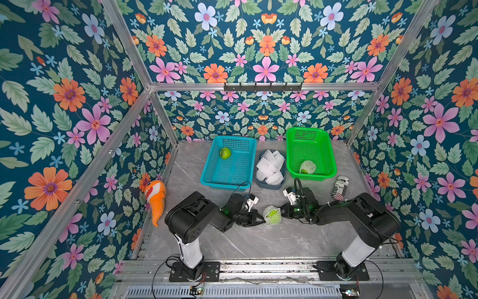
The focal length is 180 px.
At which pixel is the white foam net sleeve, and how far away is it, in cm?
(310, 167), 99.9 cm
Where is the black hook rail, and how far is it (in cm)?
(240, 88), 94.5 cm
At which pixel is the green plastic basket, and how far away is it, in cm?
(310, 155), 113.7 cm
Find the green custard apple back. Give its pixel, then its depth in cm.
(225, 153), 108.7 cm
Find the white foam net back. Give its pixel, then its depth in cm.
(269, 166), 102.8 cm
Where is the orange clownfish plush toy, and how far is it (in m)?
(155, 191), 0.904 m
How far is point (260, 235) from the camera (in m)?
0.85
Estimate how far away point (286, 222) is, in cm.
89.0
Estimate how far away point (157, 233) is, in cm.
86.4
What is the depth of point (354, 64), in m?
0.88
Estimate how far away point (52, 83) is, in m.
0.52
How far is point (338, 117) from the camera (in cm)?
112.0
